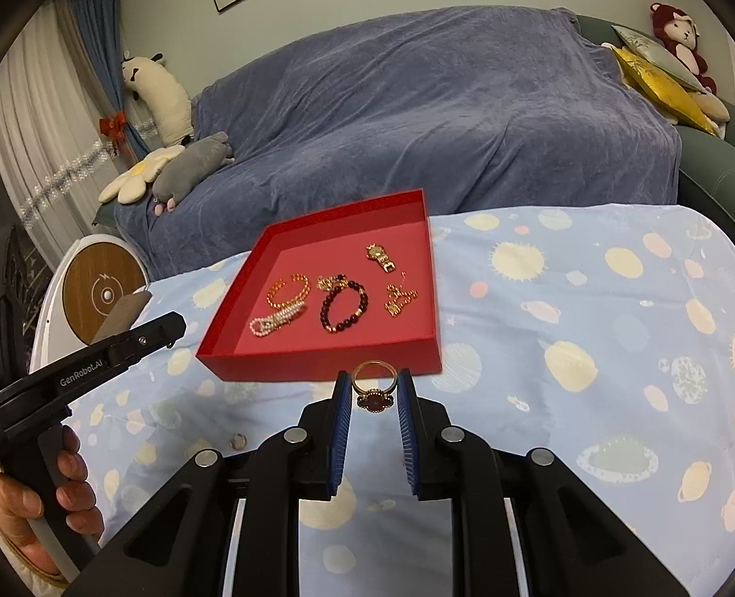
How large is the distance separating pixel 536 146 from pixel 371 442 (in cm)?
79.8

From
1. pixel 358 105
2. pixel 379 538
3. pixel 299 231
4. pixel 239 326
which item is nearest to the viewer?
pixel 379 538

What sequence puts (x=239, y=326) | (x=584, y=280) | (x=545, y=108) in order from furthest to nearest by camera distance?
(x=545, y=108) > (x=239, y=326) > (x=584, y=280)

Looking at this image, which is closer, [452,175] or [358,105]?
[452,175]

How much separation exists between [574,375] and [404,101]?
1069 millimetres

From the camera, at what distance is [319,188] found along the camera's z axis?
810 millimetres

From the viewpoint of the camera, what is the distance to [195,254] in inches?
39.69

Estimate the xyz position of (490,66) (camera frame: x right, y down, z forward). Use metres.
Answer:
(0.468, -0.900, 0.816)

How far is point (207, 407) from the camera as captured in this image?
26.9cm

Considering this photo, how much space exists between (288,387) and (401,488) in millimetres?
142

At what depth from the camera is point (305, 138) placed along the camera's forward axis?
3.371ft

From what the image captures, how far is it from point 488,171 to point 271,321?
67.0 centimetres

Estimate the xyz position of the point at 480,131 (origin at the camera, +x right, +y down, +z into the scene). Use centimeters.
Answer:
(30.3, -45.1, 66.8)

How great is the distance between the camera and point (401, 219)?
395 millimetres

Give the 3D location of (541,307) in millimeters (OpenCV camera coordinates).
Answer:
(163, 8, 244)

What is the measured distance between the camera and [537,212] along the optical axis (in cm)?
34.5

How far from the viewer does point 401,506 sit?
16.7 cm

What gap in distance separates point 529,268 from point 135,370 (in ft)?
1.868

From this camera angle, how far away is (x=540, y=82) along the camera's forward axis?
0.738 metres

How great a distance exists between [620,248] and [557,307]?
0.471 feet

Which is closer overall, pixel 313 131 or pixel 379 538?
pixel 379 538

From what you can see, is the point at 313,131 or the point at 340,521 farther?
the point at 313,131

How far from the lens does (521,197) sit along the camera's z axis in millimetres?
693
